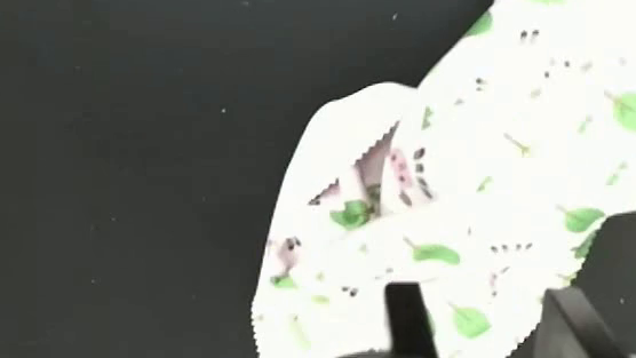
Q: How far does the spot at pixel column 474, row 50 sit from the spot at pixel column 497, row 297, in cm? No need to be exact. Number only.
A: 9
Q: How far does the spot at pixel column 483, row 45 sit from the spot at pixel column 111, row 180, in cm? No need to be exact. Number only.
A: 15
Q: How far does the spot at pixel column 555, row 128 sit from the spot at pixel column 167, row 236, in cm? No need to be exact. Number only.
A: 16
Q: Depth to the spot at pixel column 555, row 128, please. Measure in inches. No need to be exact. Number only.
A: 11
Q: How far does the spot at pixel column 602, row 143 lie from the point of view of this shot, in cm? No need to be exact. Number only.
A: 29
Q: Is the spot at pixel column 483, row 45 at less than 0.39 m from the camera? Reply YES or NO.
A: YES
